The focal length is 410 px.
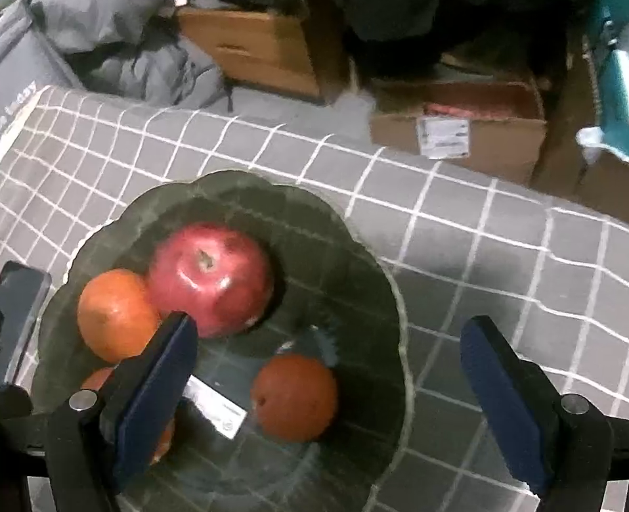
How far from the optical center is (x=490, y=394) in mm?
90

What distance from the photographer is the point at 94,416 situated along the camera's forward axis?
0.235 feet

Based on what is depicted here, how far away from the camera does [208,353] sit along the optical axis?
0.253 metres

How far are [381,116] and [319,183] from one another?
35.9cm

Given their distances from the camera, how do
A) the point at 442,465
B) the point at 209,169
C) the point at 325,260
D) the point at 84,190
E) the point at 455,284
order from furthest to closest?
the point at 84,190 → the point at 209,169 → the point at 325,260 → the point at 455,284 → the point at 442,465

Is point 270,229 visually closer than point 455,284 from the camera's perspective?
No

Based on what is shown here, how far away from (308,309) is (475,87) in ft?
1.696

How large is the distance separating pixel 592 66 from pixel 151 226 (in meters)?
0.465

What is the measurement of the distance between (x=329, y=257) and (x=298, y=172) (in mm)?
67

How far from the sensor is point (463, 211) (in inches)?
9.15

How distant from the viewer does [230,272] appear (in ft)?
0.691

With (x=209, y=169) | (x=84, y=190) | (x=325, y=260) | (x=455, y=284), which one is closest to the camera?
(x=455, y=284)

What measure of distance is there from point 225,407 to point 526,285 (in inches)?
7.46

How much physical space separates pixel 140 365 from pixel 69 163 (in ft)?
1.185

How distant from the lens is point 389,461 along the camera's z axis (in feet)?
0.617

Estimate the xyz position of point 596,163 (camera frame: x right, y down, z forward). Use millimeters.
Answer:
(277, -84, 321)

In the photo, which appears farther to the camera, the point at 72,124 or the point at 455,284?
the point at 72,124

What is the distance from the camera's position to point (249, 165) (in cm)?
28.7

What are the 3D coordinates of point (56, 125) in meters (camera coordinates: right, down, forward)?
(-0.295, -0.139, 0.374)

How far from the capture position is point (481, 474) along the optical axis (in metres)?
0.168

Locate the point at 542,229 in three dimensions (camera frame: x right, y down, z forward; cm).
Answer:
(13.4, -1.3, 21.2)

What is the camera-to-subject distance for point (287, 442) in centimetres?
21.5

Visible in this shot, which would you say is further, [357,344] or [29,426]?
[357,344]
